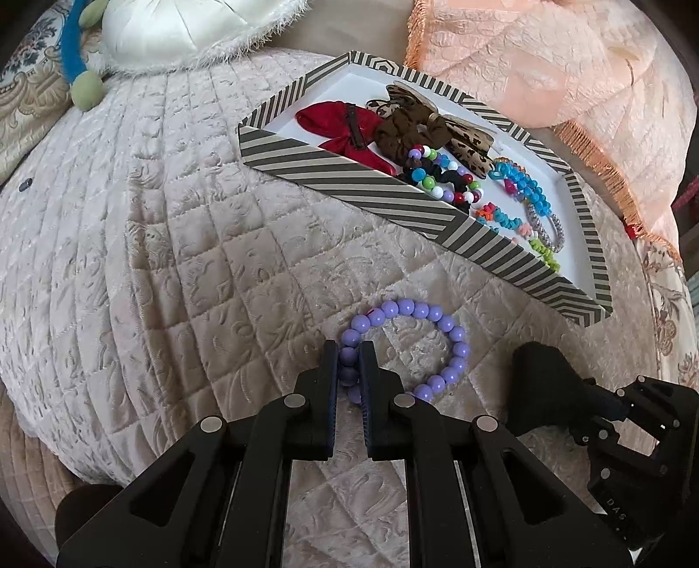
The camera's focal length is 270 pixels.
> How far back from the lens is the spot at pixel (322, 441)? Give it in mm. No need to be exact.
66 mm.
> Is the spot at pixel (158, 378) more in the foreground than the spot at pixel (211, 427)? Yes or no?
No.
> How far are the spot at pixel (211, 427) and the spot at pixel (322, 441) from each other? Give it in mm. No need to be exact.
33 mm.
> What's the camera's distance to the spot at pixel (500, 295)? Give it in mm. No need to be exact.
170 mm.
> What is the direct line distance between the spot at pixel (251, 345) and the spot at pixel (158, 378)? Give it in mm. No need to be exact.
53 mm.
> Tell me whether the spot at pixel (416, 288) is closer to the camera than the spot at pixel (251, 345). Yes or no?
No.
